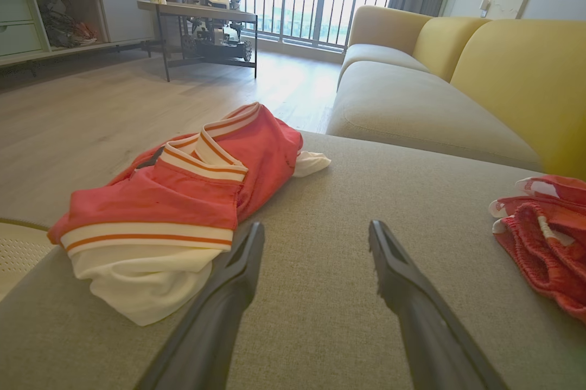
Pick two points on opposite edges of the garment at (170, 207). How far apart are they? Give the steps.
Real size ≈ 24.2 cm
Edges: (90, 286), (269, 111)
Size in pixels = √((269 − 90)² + (286 − 111)²) = 250 px
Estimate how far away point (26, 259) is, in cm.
51.4
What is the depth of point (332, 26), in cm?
347.8
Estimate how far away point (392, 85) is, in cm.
98.1
